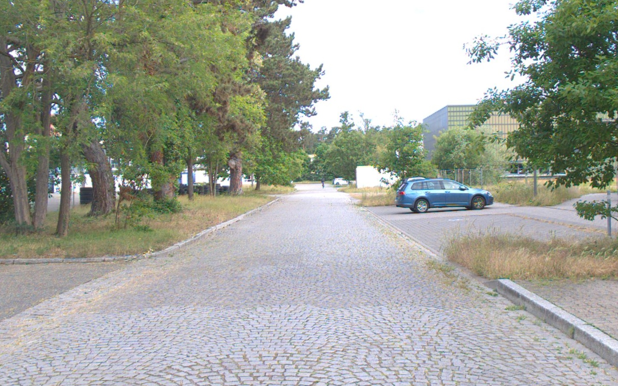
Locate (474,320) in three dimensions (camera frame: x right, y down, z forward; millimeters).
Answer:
(1831, 1345, 7869)

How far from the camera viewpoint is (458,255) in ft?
42.2

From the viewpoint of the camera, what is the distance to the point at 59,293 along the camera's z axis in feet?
35.4

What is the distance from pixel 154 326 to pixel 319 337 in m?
1.84

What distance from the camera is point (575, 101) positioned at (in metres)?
11.1

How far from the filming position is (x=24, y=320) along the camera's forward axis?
8904mm

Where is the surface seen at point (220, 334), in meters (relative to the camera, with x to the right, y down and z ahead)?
(-0.90, 1.36, 7.27)

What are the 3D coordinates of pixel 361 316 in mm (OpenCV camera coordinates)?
(589, 1321, 8026)

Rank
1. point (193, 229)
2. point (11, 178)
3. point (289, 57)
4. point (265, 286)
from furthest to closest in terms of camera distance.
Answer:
1. point (289, 57)
2. point (193, 229)
3. point (11, 178)
4. point (265, 286)

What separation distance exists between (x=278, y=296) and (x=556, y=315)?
11.8 ft

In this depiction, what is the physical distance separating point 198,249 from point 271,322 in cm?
1031

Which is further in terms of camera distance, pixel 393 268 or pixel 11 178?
pixel 11 178

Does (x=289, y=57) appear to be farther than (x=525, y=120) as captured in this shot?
Yes

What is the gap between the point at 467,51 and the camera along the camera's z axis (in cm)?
1256

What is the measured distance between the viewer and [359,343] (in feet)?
22.1

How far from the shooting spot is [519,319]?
8.05 metres

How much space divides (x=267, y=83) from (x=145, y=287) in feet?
121

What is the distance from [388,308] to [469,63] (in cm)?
562

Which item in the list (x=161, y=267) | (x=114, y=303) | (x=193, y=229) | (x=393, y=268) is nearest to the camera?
(x=114, y=303)

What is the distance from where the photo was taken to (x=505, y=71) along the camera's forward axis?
12953 mm

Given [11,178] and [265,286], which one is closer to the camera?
[265,286]

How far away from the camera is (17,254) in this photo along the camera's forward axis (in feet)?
49.4

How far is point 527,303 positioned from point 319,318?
2.69m
